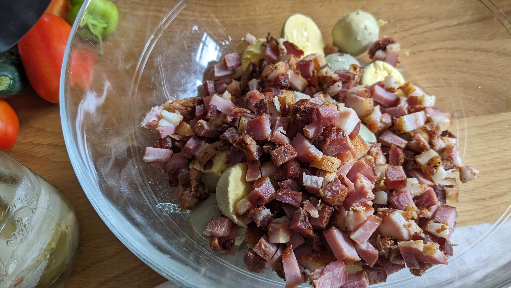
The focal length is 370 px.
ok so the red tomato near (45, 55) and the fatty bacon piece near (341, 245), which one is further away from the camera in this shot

The farther one is the red tomato.

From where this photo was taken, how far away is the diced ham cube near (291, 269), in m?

Its depth is about 0.202m.

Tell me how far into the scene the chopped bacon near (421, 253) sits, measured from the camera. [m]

0.200m from the camera.

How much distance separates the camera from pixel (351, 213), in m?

I'd estimate 0.210m.

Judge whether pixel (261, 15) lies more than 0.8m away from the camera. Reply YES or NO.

NO.

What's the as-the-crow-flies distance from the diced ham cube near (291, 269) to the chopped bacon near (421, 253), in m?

Straight line: 0.071m.

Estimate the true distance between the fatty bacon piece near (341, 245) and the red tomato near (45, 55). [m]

It comes to 0.253m.

